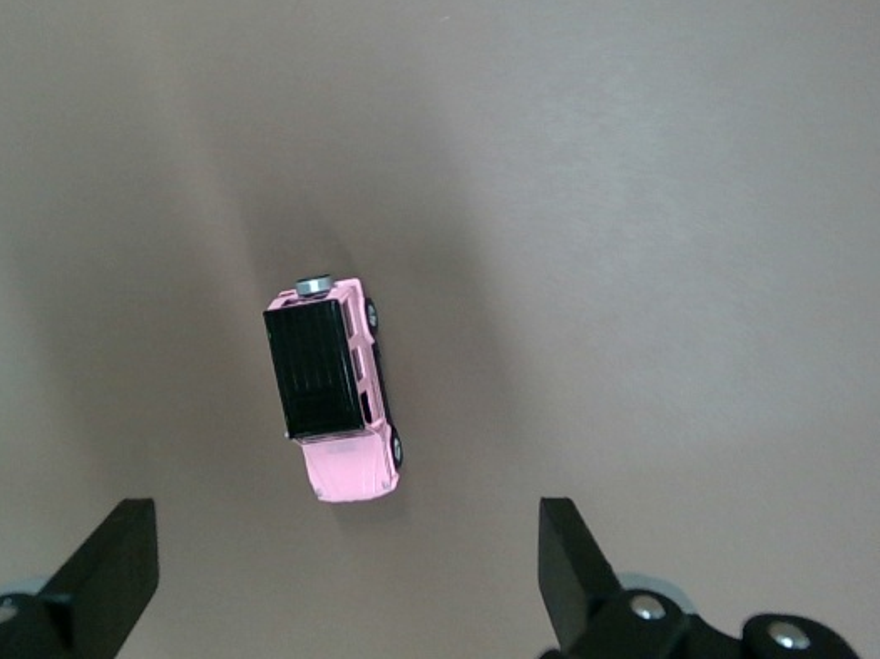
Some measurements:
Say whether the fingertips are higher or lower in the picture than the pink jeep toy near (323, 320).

lower

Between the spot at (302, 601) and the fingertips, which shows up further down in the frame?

the spot at (302, 601)

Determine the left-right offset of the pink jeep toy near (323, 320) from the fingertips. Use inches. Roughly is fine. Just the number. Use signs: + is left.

+1

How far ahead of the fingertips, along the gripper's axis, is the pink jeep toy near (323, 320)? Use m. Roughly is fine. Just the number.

0.17

